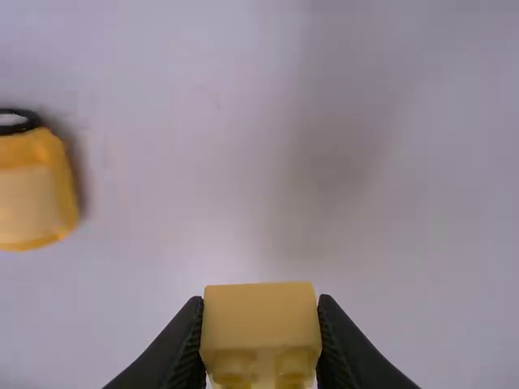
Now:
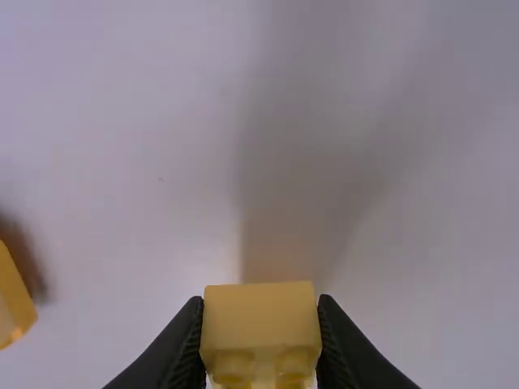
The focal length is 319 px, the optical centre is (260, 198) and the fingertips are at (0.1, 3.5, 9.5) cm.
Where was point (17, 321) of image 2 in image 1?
[63, 218]
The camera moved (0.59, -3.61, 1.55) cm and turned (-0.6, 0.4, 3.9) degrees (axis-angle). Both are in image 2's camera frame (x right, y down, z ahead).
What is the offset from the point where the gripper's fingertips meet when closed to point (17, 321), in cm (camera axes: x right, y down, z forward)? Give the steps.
Same point in image 1: (63, 218)
Lens distortion: small
With the camera's turn undone = (63, 218) rotated by (0.6, -0.4, -3.9) degrees = (62, 228)
Parallax in y = 228 − 321 = -93 px
Pixels from centre = 228 − 198 = 30 px
Depth = (focal length × move down − pixels from centre × move ahead) ÷ parallax = (319 × (-3.61) − 30 × 1.55) ÷ (-93) = (-1151.59 − 46.5) ÷ (-93) = -1198.09 ÷ (-93) = 12.9 cm
Right of the camera ≈ -10.0 cm
Down from the camera ≈ 5.0 cm
Offset = (right, down, depth) − fingertips = (-10.0, 5.0, 12.9) − (0.1, 3.5, 9.5) = (-10.1, 1.5, 3.4) cm
Is that point where the fingertips would close? no
